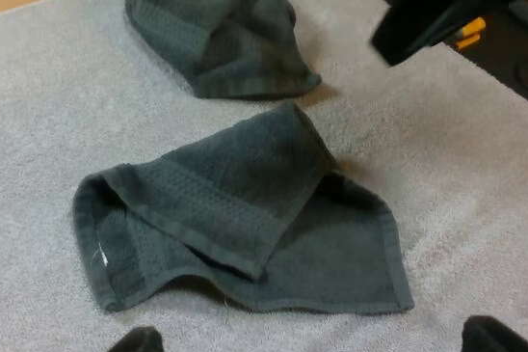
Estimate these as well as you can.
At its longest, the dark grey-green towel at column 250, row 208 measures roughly 0.270 m.
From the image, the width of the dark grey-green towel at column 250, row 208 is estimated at 0.156 m.
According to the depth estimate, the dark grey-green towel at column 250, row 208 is 0.488 m from the camera.
